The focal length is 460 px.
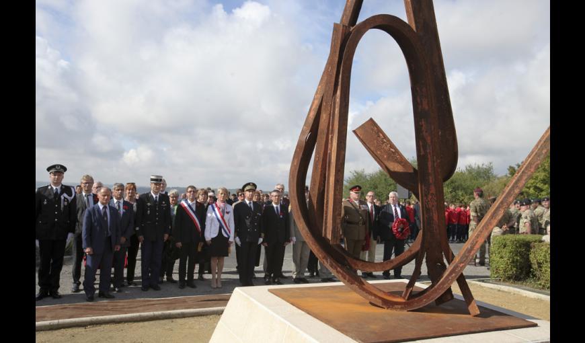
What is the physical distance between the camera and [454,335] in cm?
349

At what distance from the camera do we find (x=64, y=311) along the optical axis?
603cm

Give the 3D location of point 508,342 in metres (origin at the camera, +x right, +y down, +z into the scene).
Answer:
(1.59, 1.26, 3.39)

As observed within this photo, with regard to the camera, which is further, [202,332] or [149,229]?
[149,229]

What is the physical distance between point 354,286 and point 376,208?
830cm

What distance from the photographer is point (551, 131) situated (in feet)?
9.84

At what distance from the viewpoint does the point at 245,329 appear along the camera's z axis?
425 centimetres

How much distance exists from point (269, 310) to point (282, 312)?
0.39 feet

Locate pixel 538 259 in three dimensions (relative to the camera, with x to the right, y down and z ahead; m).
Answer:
(4.67, 1.68, 8.74)

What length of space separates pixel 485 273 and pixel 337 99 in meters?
8.38

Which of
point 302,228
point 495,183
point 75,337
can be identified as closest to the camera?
point 302,228

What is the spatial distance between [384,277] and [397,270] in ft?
1.24

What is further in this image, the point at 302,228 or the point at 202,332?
the point at 202,332

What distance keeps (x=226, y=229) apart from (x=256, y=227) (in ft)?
1.83

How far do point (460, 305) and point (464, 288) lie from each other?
18.3 inches

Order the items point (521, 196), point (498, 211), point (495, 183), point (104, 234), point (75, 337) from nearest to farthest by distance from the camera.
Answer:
point (498, 211) < point (75, 337) < point (104, 234) < point (521, 196) < point (495, 183)

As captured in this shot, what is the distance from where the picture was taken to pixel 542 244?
8.80 meters

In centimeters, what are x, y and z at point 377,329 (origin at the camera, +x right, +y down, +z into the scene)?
(65, 121, 353)

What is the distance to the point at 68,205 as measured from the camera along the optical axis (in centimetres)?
729

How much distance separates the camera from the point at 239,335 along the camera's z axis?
4273 mm

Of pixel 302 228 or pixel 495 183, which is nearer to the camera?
pixel 302 228

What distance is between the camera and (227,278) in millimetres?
9586

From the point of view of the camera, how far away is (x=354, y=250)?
9172 millimetres
